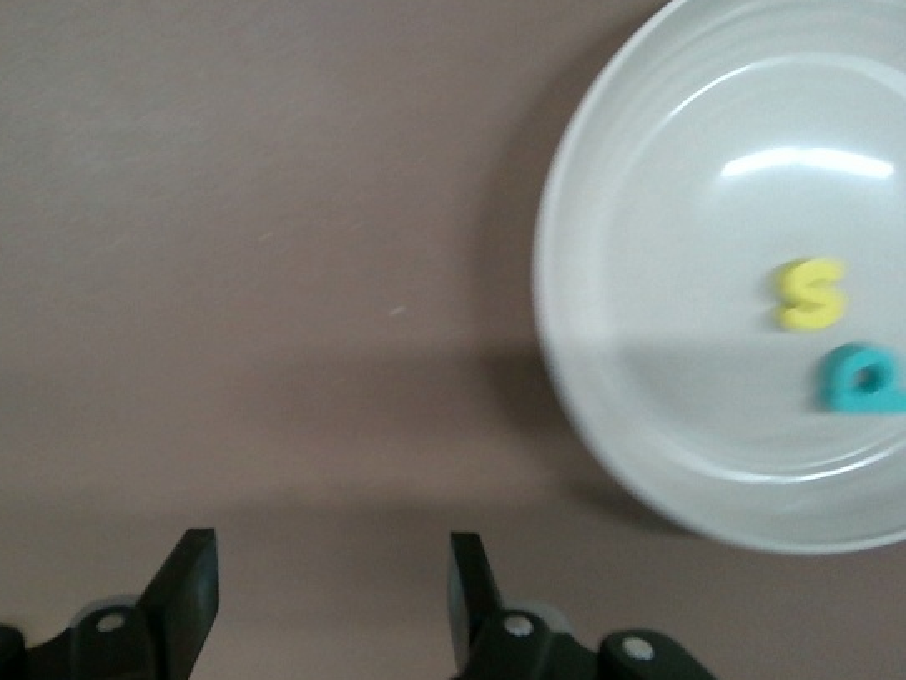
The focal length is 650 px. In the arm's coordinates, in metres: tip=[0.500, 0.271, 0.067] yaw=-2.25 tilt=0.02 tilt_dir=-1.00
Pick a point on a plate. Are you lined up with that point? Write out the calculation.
Plate: at (723, 202)
Going straight down, the gripper lands at: (346, 472)
Gap right in the image ≈ 0.132 m
Gap up in the image ≈ 0.095 m
Image right, in the arm's axes = (cos(yaw), sin(yaw)) = (cos(-2.25), sin(-2.25)) = (-0.628, -0.778)
Image up, in the arm's axes = (-sin(yaw), cos(yaw)) = (0.778, -0.628)
Move = gap right × image right + gap up × image up = 0.132 × (-0.628, -0.778) + 0.095 × (0.778, -0.628) = (-0.009, -0.162) m
New position = tip + move = (0.500, 0.271) + (-0.009, -0.162) = (0.491, 0.109) m
Distance to move = √((-0.009)² + (-0.162)²) = 0.162 m
Lined up (within 0.02 m)? 0.162 ≥ 0.02, so no
